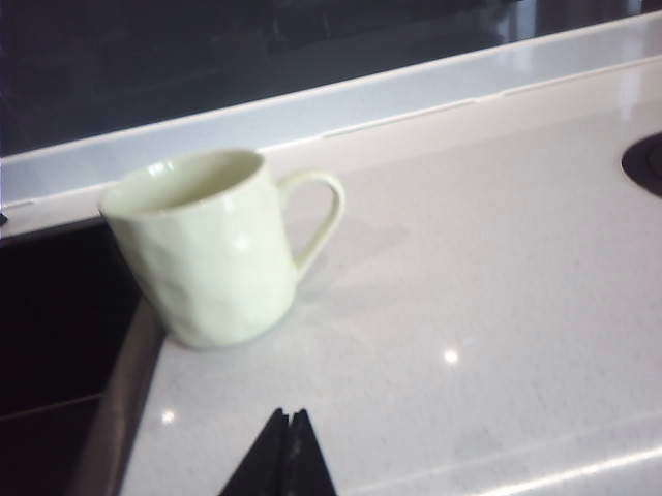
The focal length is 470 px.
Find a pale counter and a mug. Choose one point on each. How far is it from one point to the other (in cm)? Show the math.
Pale counter: pixel (497, 259), depth ≈ 29.3 cm
Mug: pixel (212, 243), depth ≈ 22.7 cm
Offset across the image ≈ 16.0 cm
Depth offset = 29.3 - 22.7 = 6.6 cm
Total distance = √(offset across the image² + depth offset²) = √(16.0² + 6.6²) = 17.3 cm
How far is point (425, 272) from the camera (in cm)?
29.5
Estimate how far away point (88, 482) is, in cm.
19.9
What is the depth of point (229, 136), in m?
0.566
